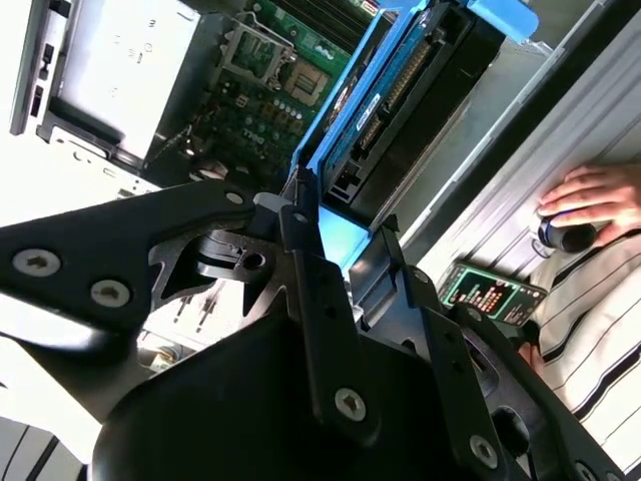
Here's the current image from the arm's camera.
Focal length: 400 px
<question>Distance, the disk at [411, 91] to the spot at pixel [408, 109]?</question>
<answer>Approximately 6 millimetres.</answer>
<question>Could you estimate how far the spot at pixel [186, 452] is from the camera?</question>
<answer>Approximately 54 millimetres.</answer>
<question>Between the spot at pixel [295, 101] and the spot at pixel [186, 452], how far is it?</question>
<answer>Approximately 437 millimetres.</answer>
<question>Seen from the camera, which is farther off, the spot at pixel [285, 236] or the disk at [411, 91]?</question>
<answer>The disk at [411, 91].</answer>
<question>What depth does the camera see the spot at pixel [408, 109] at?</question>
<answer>Approximately 137 millimetres.</answer>
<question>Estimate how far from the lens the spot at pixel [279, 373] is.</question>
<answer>Approximately 72 millimetres.</answer>
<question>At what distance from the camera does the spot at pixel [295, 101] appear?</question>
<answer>Approximately 450 millimetres.</answer>
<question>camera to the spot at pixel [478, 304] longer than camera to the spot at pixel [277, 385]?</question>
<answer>Yep.</answer>
